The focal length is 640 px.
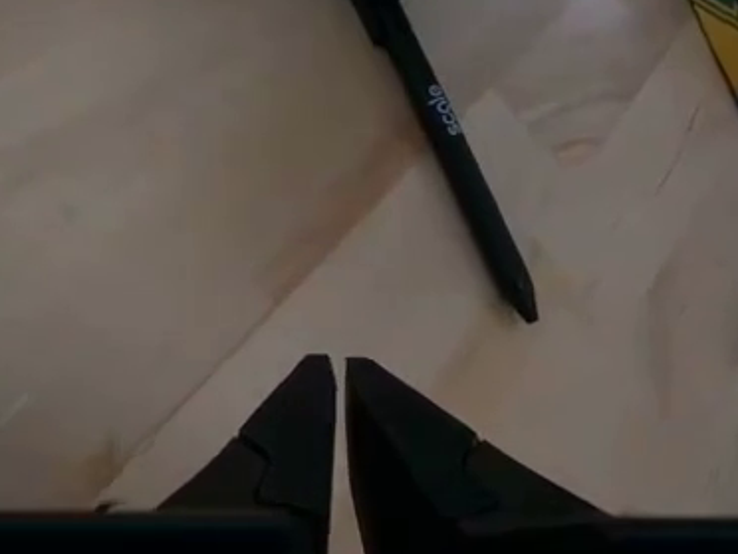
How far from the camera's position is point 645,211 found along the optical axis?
25.8cm

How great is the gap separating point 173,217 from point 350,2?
103 millimetres

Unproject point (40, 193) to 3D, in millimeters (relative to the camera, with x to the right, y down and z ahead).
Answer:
(-82, -21, 152)

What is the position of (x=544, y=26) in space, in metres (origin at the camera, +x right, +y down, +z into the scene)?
(0.068, -0.098, 0.263)

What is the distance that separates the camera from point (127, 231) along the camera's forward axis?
0.16 m

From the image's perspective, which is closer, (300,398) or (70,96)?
(300,398)

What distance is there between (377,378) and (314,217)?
0.10 metres

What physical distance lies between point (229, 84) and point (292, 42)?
0.03 meters

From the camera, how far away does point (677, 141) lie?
0.28 m

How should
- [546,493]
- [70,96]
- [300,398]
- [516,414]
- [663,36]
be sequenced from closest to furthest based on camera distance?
1. [546,493]
2. [300,398]
3. [70,96]
4. [516,414]
5. [663,36]

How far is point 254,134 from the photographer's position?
7.33 inches

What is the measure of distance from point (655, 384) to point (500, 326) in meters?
0.07

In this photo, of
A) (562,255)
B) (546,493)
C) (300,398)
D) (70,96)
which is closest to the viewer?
(546,493)

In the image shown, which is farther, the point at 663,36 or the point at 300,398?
the point at 663,36

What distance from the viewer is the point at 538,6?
0.27m

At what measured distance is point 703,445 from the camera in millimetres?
236

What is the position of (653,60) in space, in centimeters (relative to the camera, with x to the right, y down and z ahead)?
(12.0, -9.2, 29.0)

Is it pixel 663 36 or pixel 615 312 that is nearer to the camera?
pixel 615 312

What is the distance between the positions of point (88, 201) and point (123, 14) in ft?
0.20

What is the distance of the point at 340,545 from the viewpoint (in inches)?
6.47

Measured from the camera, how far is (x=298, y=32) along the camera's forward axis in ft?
0.67

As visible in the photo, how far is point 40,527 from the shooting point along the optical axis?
1.28 inches
